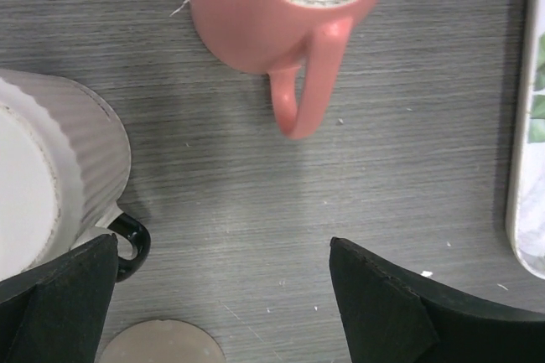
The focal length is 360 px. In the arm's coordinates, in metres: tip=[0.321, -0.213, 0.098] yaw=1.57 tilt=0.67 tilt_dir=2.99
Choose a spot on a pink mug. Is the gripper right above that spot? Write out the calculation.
Pink mug: pixel (262, 33)
Where the gripper would land: (209, 203)
Error right in the image ≈ 0.016 m
Error up in the image ≈ 0.083 m
Image right, in the arm's axes = (cos(yaw), sin(yaw)) = (cos(1.57), sin(1.57)) = (0.001, 1.000)
Image up, in the arm's axes = (-sin(yaw), cos(yaw)) = (-1.000, 0.001)
Move = error right × image right + error up × image up = 0.016 × (0.001, 1.000) + 0.083 × (-1.000, 0.001) = (-0.083, 0.016) m
New position = tip + move = (0.321, -0.213) + (-0.083, 0.016) = (0.238, -0.197) m
Distance to move = √((-0.083)² + 0.016²) = 0.085 m
Lined up (within 0.02 m)? 0.085 ≥ 0.02, so no
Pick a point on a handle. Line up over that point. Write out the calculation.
Handle: pixel (298, 121)
Where the gripper would land: (209, 203)
Error right in the image ≈ 0.038 m
Error up in the image ≈ 0.050 m
Image right, in the arm's axes = (cos(yaw), sin(yaw)) = (cos(1.57), sin(1.57)) = (0.001, 1.000)
Image up, in the arm's axes = (-sin(yaw), cos(yaw)) = (-1.000, 0.001)
Move = error right × image right + error up × image up = 0.038 × (0.001, 1.000) + 0.050 × (-1.000, 0.001) = (-0.050, 0.038) m
New position = tip + move = (0.321, -0.213) + (-0.050, 0.038) = (0.271, -0.175) m
Distance to move = √((-0.050)² + 0.038²) = 0.063 m
Lined up to begin with (within 0.02 m)? 0.063 ≥ 0.02, so no
